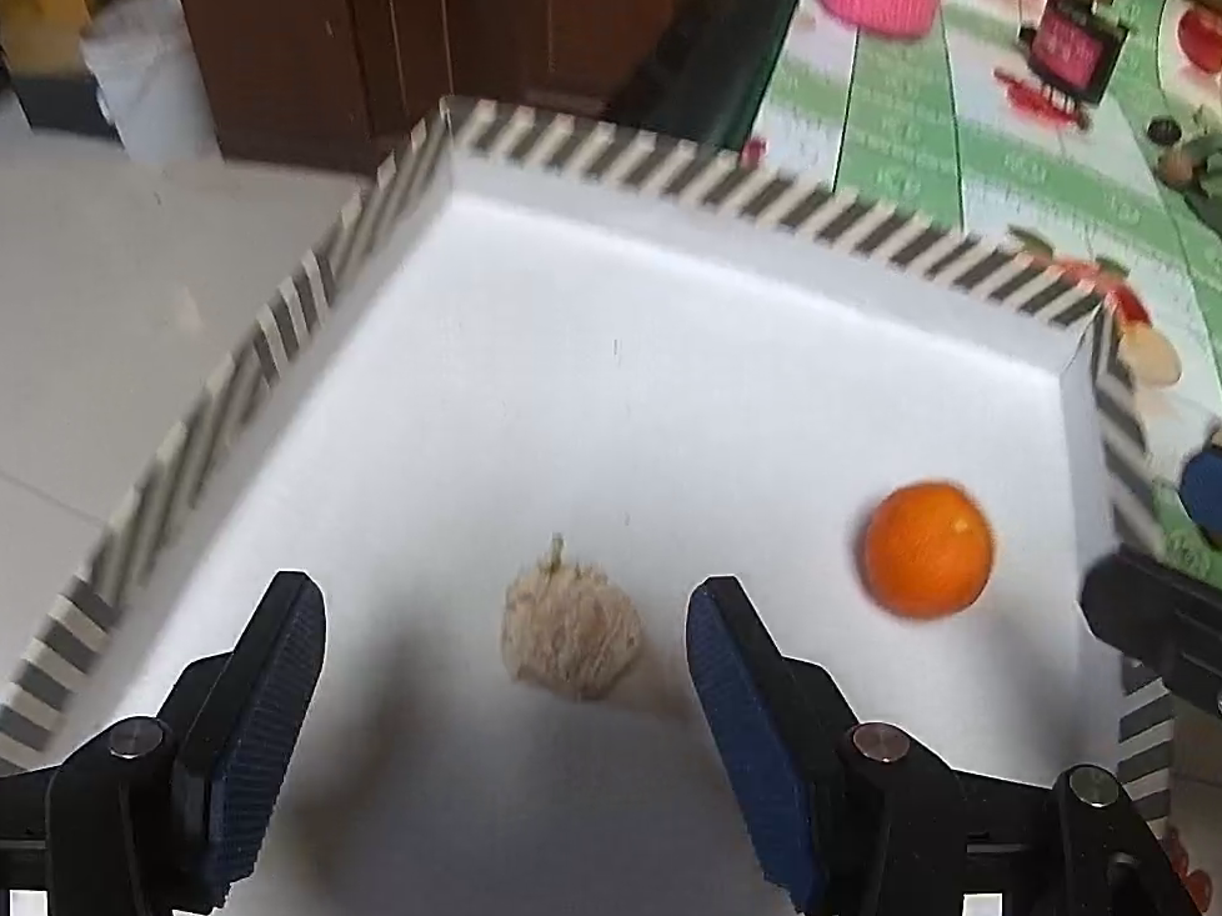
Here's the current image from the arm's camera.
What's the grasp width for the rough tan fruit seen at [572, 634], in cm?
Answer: Something like 3.1 centimeters.
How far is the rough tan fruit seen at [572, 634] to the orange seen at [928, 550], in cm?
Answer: I'd say 8.1 centimeters.
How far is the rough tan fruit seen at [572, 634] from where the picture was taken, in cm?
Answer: Maybe 15.6 centimeters.
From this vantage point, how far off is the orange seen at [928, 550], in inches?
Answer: Close to 5.9 inches.
